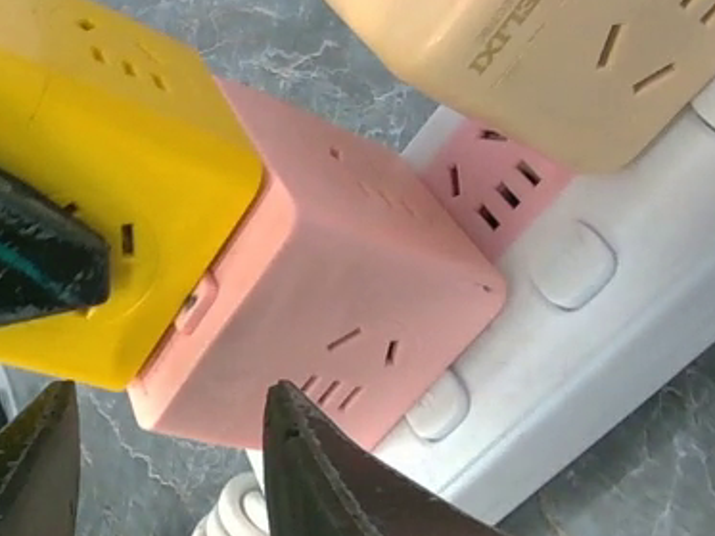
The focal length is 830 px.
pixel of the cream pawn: No cream pawn visible.
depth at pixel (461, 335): 18.3 cm.
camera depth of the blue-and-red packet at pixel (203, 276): Can't see any blue-and-red packet.
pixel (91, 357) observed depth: 15.5 cm.
